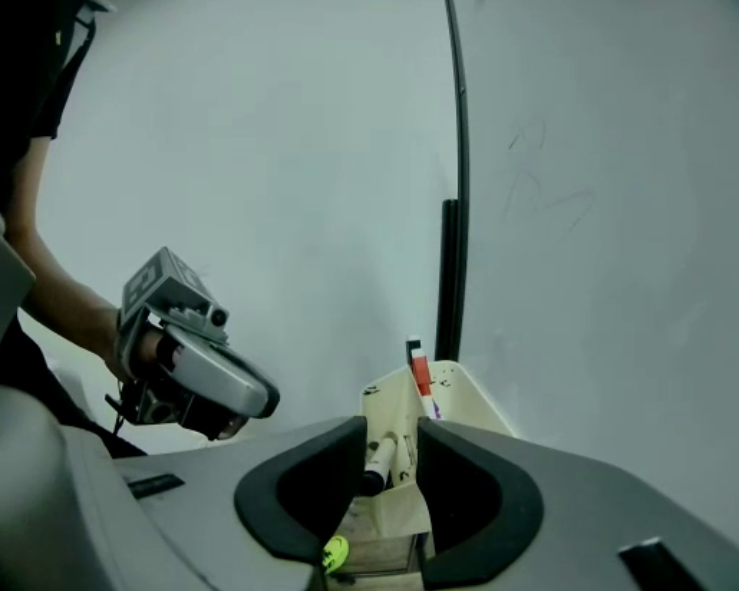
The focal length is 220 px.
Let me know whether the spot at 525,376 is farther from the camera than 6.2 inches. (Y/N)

N

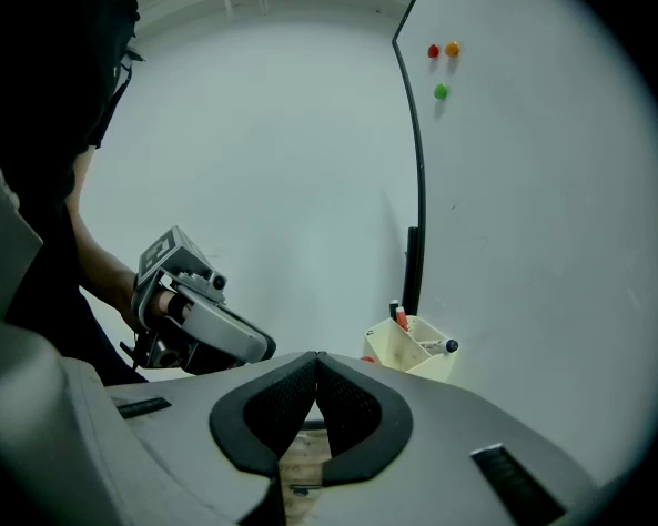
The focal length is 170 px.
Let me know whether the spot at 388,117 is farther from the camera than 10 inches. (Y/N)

Y

